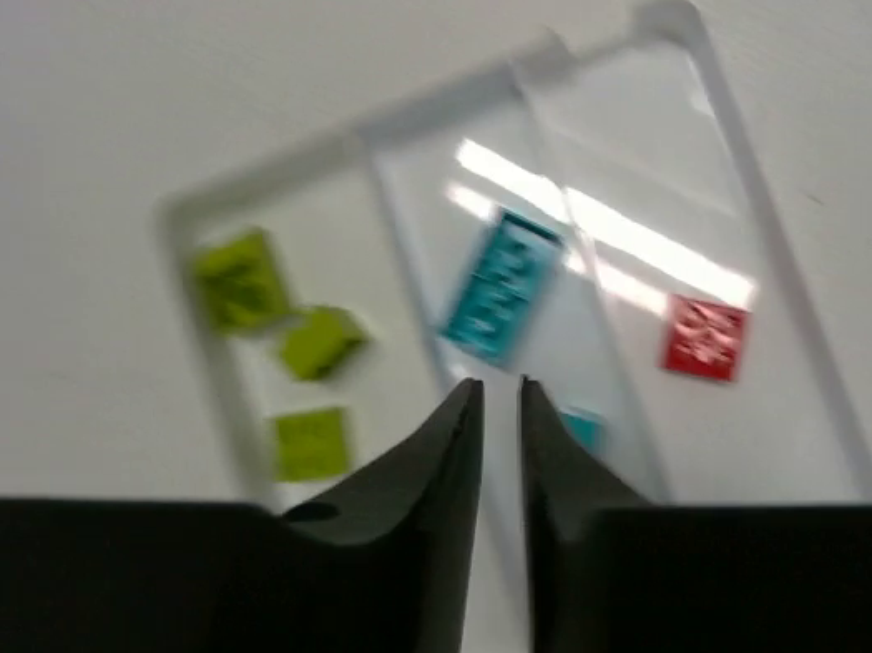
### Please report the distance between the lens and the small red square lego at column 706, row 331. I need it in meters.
0.296

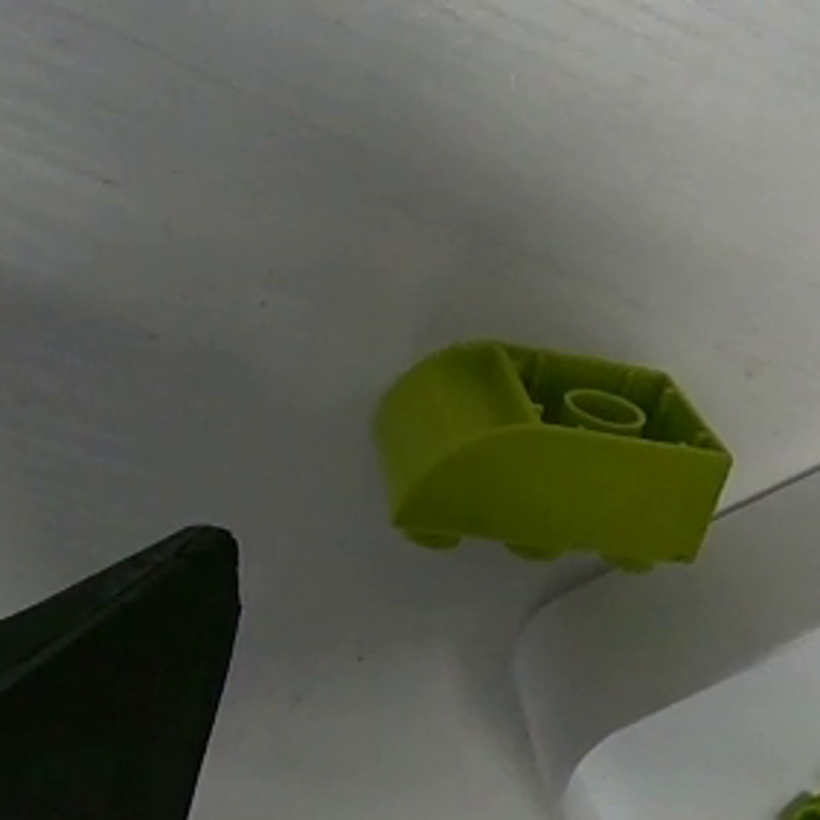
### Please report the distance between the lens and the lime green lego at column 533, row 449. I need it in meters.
0.160

